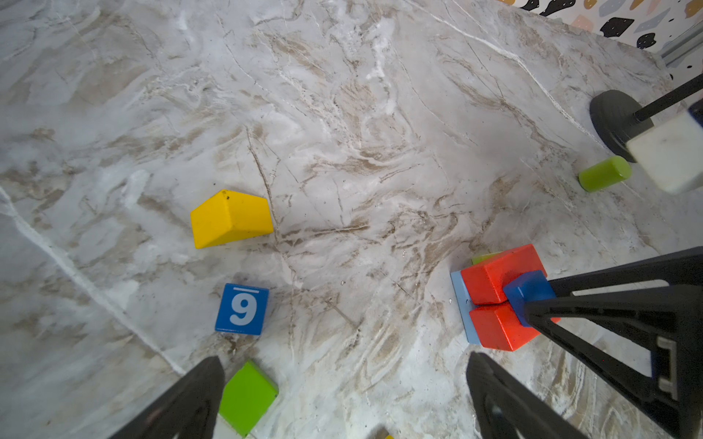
Treated as a south-up map, would the loose green wooden cube at (247,395) lie to the north of the light blue flat slab at (462,304)? yes
If the gripper slid straight sideways into the yellow wooden brick at (230,218), which side of the yellow wooden brick at (230,218), as the camera sees it, would take the hit, left or right? right
Would the light blue flat slab at (462,304) have to shift right in the image to move horizontally toward the yellow wooden brick at (230,218)? no
Copying the photo's arrangement of the light blue flat slab at (462,304) and the loose green wooden cube at (247,395) onto a shelf, which side would the light blue flat slab at (462,304) occupy, right or left? right
